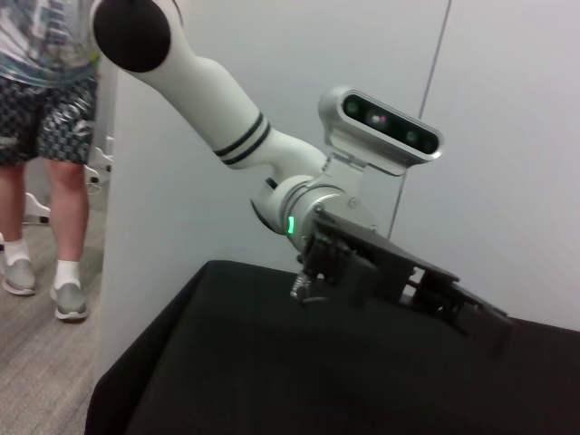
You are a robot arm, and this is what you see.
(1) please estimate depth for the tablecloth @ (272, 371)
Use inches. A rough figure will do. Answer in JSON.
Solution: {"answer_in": 21}
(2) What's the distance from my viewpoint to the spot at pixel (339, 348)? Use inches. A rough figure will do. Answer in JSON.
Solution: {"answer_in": 24}
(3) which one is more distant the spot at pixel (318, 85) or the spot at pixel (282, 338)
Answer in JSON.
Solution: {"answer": "spot at pixel (318, 85)"}
